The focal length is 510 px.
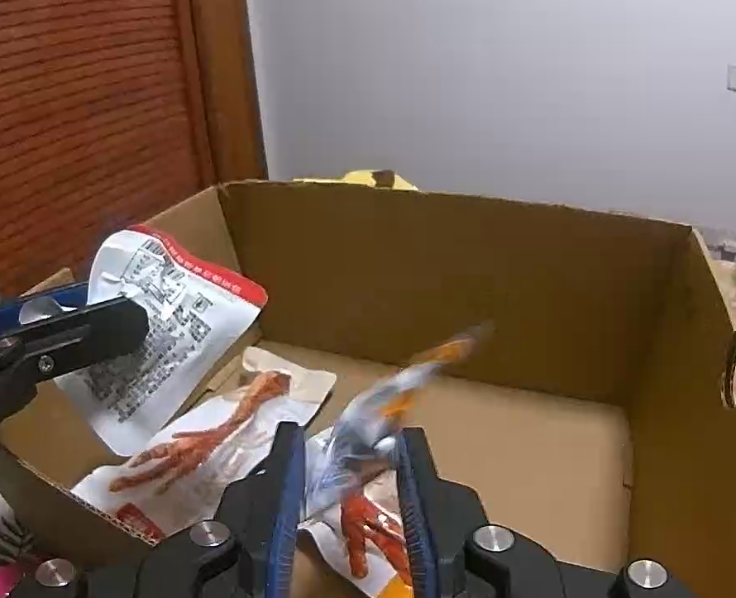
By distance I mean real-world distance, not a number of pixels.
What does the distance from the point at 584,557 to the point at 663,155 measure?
1.793 meters

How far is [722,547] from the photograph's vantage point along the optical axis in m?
0.108

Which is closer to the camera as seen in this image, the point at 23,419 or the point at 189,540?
the point at 189,540

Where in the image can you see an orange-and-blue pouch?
(379, 422)

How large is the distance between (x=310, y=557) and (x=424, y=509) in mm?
158

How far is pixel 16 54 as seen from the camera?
2.078 ft

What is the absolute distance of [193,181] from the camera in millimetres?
1116

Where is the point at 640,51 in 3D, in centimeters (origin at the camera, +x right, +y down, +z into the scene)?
(95.0, -85.6, 143.0)

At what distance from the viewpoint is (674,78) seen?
4.661ft

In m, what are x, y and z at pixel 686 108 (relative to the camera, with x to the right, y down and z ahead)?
(1.128, -0.671, 1.449)

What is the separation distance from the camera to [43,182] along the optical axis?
2.459 feet

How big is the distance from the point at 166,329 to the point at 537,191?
1869 mm

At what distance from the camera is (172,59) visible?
38.32 inches

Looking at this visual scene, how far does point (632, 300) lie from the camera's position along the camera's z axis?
0.858 ft

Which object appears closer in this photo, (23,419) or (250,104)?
(23,419)

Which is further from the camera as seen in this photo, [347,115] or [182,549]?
[347,115]

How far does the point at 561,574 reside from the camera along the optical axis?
69 millimetres

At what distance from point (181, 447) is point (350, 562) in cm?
11.8
